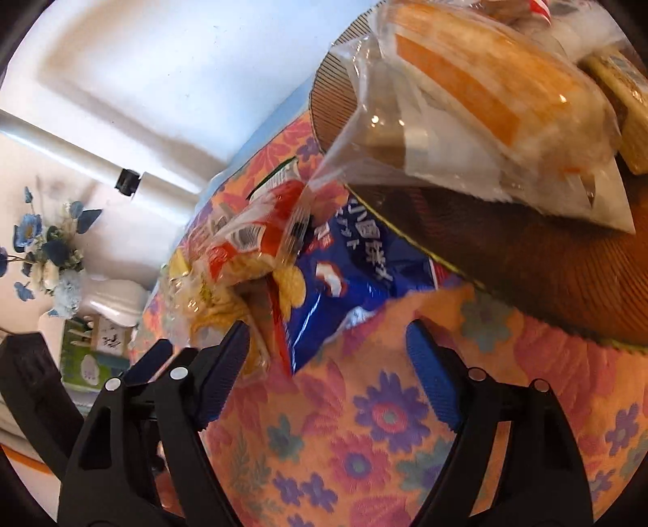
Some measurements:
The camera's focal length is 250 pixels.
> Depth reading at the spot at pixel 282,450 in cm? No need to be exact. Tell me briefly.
Around 13 centimetres.
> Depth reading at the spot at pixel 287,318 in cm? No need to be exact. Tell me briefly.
Around 12 centimetres.
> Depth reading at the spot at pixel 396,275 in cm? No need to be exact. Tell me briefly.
Around 10 centimetres.
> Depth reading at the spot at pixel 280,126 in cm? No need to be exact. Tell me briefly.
Around 27 centimetres.
